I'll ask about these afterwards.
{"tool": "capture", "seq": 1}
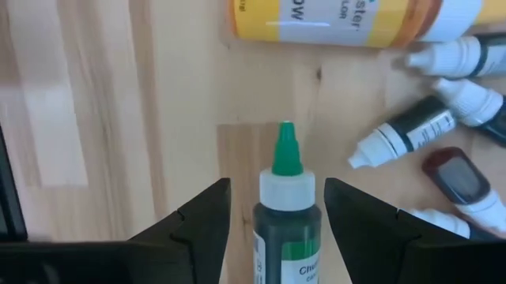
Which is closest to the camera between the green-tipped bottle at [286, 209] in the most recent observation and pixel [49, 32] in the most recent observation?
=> the green-tipped bottle at [286, 209] in the most recent observation
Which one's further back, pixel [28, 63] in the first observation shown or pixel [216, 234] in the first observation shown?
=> pixel [28, 63] in the first observation shown
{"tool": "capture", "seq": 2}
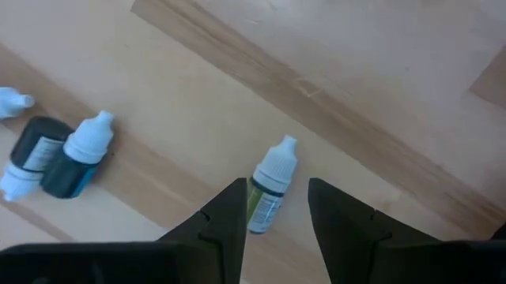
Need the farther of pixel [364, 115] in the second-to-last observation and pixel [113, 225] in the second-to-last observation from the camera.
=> pixel [113, 225] in the second-to-last observation
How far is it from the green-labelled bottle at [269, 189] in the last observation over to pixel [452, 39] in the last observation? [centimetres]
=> ~10.7 centimeters
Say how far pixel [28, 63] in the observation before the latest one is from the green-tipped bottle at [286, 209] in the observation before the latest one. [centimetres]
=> ~17.2 centimeters
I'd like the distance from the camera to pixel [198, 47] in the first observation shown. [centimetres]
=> ~13.7 centimeters
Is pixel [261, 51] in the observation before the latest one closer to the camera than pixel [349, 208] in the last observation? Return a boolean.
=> false
